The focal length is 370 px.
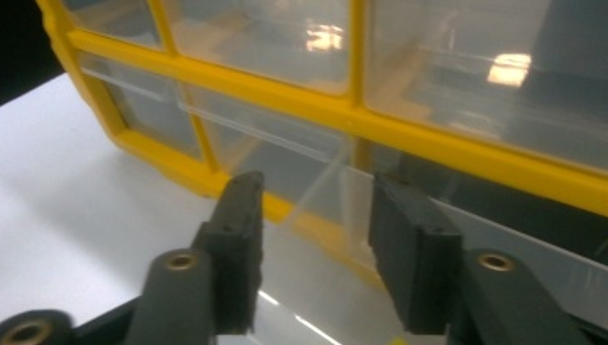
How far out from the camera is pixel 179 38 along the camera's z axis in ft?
0.668

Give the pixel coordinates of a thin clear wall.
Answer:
(320, 183)

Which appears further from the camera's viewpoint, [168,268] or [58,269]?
[58,269]

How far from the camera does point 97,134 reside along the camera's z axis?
374 millimetres

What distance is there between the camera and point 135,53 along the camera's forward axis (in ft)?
0.763

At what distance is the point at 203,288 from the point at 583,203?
0.404 ft

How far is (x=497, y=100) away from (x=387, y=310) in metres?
0.140

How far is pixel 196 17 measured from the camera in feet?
0.614

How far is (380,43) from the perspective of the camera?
0.454ft

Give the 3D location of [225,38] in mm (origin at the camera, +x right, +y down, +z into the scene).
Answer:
(-40, -68, 185)

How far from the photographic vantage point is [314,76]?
16.6cm

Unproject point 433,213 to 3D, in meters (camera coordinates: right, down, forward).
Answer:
(0.028, 0.009, 0.081)

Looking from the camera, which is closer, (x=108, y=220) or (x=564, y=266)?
(x=564, y=266)

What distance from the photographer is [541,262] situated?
128mm

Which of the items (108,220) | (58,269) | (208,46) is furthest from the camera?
(108,220)

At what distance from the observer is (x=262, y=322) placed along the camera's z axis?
11.1 cm

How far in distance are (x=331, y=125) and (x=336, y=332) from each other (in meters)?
0.120

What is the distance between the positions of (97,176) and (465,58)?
31.9 centimetres
